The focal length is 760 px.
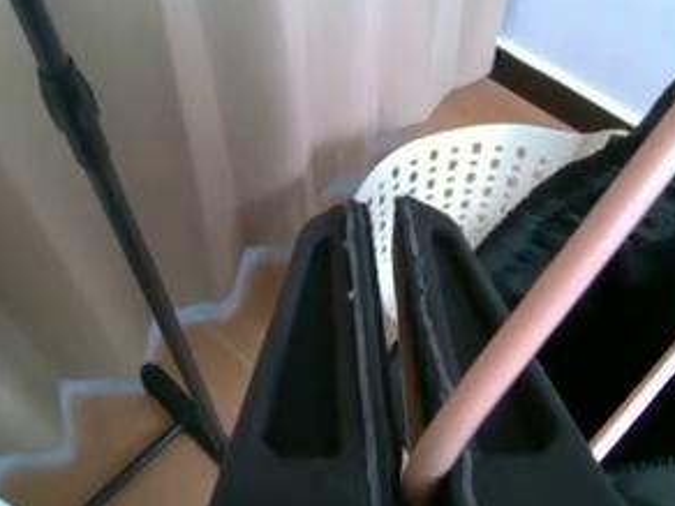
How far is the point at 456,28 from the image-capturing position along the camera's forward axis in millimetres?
1449

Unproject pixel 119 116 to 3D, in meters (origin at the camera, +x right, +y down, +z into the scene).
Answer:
(-0.265, -0.166, 0.915)

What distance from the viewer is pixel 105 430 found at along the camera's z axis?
1.226 meters

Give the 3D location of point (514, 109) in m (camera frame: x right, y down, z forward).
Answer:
(0.370, -0.302, 1.606)

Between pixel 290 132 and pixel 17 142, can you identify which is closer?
pixel 17 142

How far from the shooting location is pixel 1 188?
31.33 inches

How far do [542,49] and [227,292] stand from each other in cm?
77.9

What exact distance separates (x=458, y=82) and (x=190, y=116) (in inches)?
30.48

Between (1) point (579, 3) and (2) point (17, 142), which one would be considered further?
(1) point (579, 3)

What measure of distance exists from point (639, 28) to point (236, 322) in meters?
0.860

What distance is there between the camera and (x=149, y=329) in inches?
49.17

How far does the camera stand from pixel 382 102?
55.89 inches

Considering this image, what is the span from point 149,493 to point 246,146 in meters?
0.556

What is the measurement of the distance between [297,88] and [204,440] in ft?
1.852

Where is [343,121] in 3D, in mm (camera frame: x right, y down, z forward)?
(9, -230, 1324)

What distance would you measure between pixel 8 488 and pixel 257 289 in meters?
0.522

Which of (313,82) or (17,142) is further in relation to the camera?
(313,82)

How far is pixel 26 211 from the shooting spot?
2.735 feet

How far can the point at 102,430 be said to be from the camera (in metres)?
1.226

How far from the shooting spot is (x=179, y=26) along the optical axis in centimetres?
88.9

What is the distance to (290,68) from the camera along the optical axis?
1107mm
